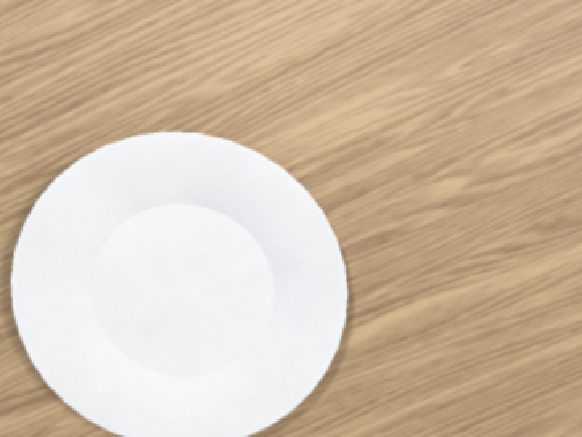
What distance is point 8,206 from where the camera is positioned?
1.070 ft

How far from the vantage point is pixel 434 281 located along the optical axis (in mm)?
346

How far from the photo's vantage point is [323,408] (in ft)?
1.184

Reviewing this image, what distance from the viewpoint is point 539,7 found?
12.44 inches

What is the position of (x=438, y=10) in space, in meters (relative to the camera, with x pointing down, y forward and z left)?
(-0.099, 0.314, -0.070)

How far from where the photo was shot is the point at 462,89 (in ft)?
1.060

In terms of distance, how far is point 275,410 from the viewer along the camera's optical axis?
1.129 feet

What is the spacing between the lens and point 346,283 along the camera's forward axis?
344 millimetres

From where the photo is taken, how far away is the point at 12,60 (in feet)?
1.017

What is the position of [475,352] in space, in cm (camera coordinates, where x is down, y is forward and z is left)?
(7.4, 35.7, -10.1)
